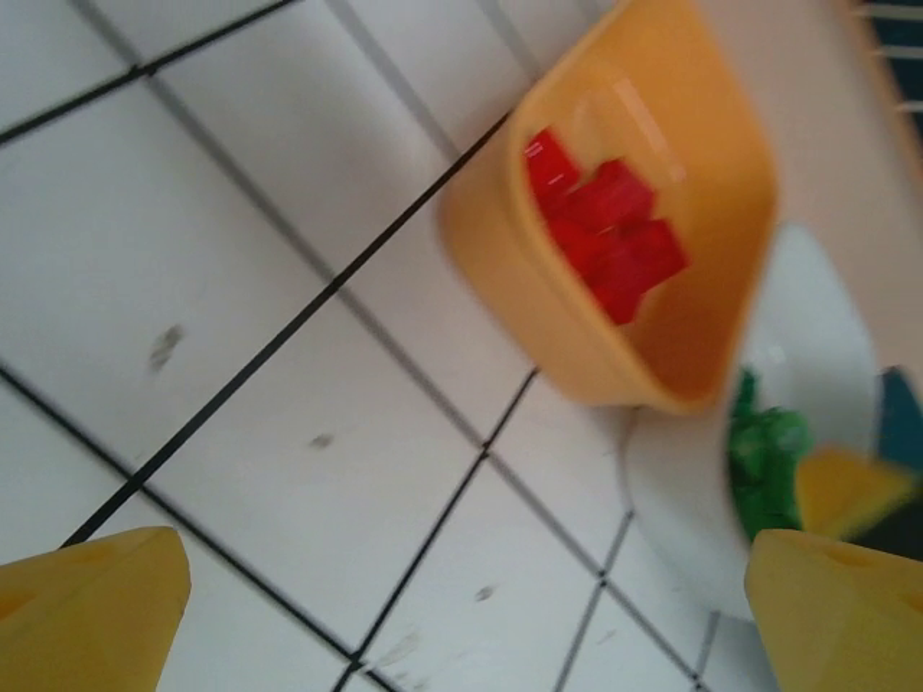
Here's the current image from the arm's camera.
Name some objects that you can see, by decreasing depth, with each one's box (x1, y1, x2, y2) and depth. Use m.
- white bowl: [626, 225, 878, 620]; 0.432 m
- orange plastic container: [441, 0, 776, 414]; 0.373 m
- green plastic object: [727, 368, 812, 541]; 0.349 m
- red cube: [562, 160, 655, 232]; 0.330 m
- red cube: [622, 219, 689, 293]; 0.325 m
- red cube: [525, 128, 581, 208]; 0.290 m
- red cube: [549, 219, 610, 281]; 0.288 m

